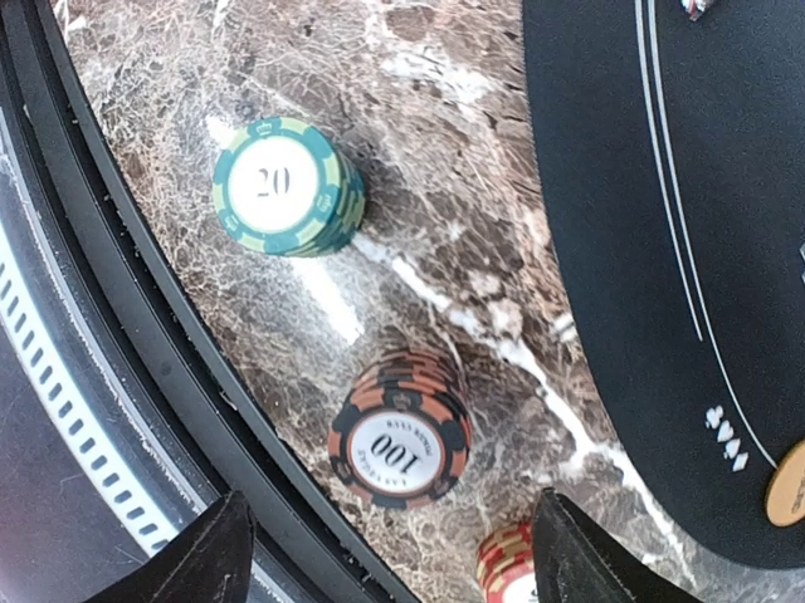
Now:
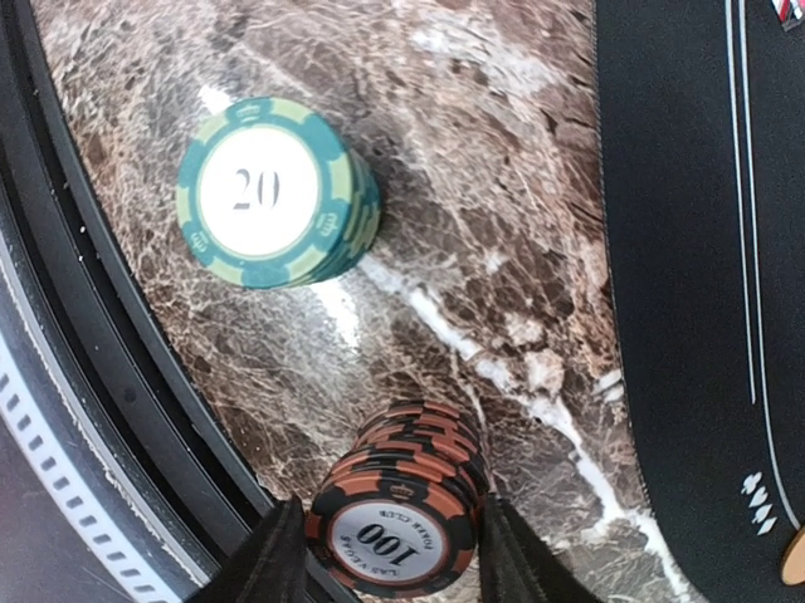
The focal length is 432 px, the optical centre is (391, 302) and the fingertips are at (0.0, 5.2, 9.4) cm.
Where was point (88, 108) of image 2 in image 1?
[126, 133]
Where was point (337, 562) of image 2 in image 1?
[356, 477]
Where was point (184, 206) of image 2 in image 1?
[219, 198]
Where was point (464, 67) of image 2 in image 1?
[422, 85]
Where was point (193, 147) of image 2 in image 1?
[224, 155]
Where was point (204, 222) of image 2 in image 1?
[234, 208]
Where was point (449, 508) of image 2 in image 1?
[441, 413]
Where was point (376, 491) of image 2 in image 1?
[382, 404]
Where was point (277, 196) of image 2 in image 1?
[288, 186]
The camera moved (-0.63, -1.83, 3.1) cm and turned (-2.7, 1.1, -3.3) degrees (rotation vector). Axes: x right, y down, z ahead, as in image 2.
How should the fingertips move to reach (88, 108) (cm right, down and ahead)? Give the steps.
Same point in image 1: (126, 133)
Lens distortion: too large to triangulate
Depth by eye ≈ 11.4 cm
Right of the camera ≈ -10.5 cm
Down from the camera ≈ -6.7 cm
From the fingertips = (right, down, depth) − fingertips = (-10.5, -6.7, 11.4) − (0.0, 5.2, 9.4) = (-10.5, -11.9, 2.0) cm
Between the fingers? no
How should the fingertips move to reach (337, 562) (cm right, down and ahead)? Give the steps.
Same point in image 1: (356, 477)
Lens distortion: too large to triangulate
Depth by eye ≈ 9.0 cm
Right of the camera ≈ -1.3 cm
Down from the camera ≈ 6.2 cm
From the fingertips = (right, down, depth) − fingertips = (-1.3, 6.2, 9.0) − (0.0, 5.2, 9.4) = (-1.3, 1.0, -0.4) cm
Between the fingers? yes
